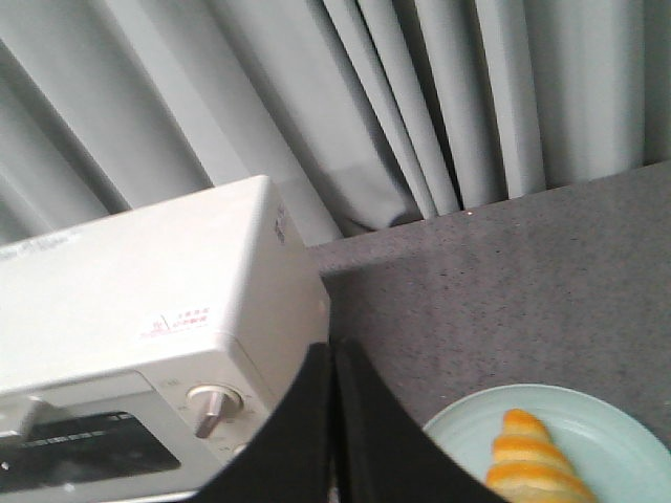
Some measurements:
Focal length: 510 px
Distance, the spot at pixel (217, 361) to the spot at pixel (30, 137)? Give it in mm. No need to be exact.
It's about 486mm.

What's the length of the vector from the spot at pixel (439, 477) to the spot at pixel (549, 18)? Give it in mm. No need to be exact.
Straight line: 546mm.

Measure the straight-line distance from the spot at pixel (365, 155) to the spot at pixel (198, 329). Give it in mm. No need to be exact.
Approximately 364mm.

Does the spot at pixel (549, 18) lie farther from the camera than the spot at pixel (22, 328)? (Y/N)
Y

Given 500mm, is the spot at pixel (217, 361) nearer the camera than that? (Y/N)
Y

Tell me by how much the spot at pixel (365, 155) is farther from the camera than the spot at pixel (198, 329). Give it in mm. No need to be exact.
Around 302mm deeper.

